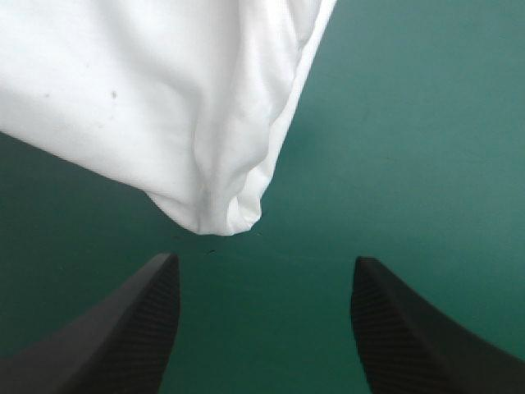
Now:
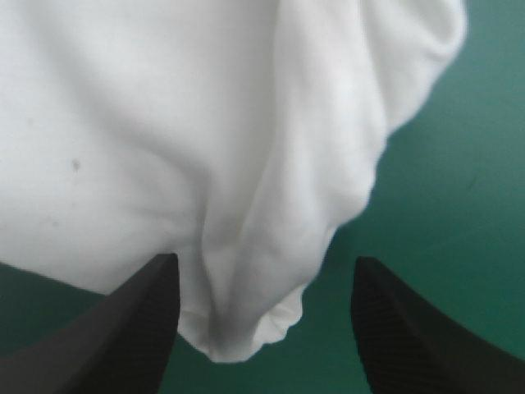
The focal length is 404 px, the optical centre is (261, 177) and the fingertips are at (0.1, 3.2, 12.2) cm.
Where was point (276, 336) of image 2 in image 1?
[243, 224]
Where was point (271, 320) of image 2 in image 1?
[239, 207]
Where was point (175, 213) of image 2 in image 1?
[177, 128]
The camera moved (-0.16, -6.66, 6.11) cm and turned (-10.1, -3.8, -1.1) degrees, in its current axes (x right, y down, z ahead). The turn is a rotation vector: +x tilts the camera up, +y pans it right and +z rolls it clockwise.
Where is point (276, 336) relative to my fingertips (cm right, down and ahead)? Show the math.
Same point in image 1: (243, 224)
Lens distortion: small
Corrected for the turn = (243, 224) rotated by (10.1, 3.8, 1.1) degrees = (270, 152)
Shift in y = 152 - 336 = -184 px
Pixels from centre = 152 - 177 = -25 px
Depth = (focal length * move down - pixels from centre * move ahead) / shift = (404 * (-6.66) - (-25) * 6.11) / (-184) = (-2690.64 - (-152.75)) / (-184) = -2537.89 / (-184) = 13.8 cm
Right of the camera = (x - centre x) * depth / focal length = (276 - 261) * 13.8 / 404 = 0.5 cm
Down from the camera = (y - centre y) * depth / focal length = (336 - 177) * 13.8 / 404 = 5.4 cm
Offset = (right, down, depth) - fingertips = (0.5, 5.4, 13.8) - (0.1, 3.2, 12.2) = (0.4, 2.2, 1.6) cm
Between the fingers? no
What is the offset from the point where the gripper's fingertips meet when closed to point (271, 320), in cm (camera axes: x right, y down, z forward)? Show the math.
Same point in image 1: (239, 207)
Lens distortion: small
Corrected for the turn = (239, 207) rotated by (10.1, 3.8, 1.1) degrees = (266, 135)
Shift in y = 135 - 320 = -185 px
Pixels from centre = 135 - 177 = -42 px
Depth = (focal length * move down - pixels from centre * move ahead) / shift = (404 * (-6.66) - (-42) * 6.11) / (-185) = (-2690.64 - (-256.62)) / (-185) = -2434.02 / (-185) = 13.2 cm
Right of the camera = (x - centre x) * depth / focal length = (271 - 261) * 13.2 / 404 = 0.3 cm
Down from the camera = (y - centre y) * depth / focal length = (320 - 177) * 13.2 / 404 = 4.7 cm
Offset = (right, down, depth) - fingertips = (0.3, 4.7, 13.2) - (0.1, 3.2, 12.2) = (0.2, 1.5, 1.0) cm
Between the fingers? maybe
